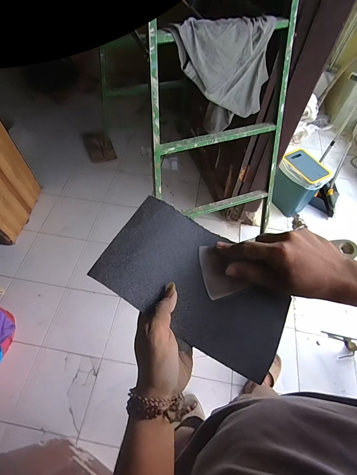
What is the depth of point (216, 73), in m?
0.80
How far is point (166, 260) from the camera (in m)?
0.30
